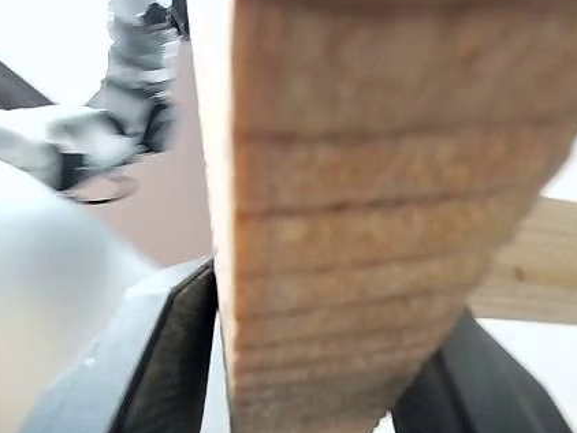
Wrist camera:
**Question:** Is it the case that pixel (358, 389) lies farther from the camera than pixel (116, 134)? True or false?
**Answer:** False.

**Question:** I need to know which of pixel (125, 89) and pixel (253, 417) is farther from the camera.
**Answer:** Pixel (125, 89).

**Question:** Depth comparison between pixel (368, 63) and pixel (507, 374): which is farther?
**Answer:** Pixel (507, 374).

**Question:** From where this photo was taken, how far away is pixel (378, 351)? No need to be exact.
**Answer:** ~59 mm.

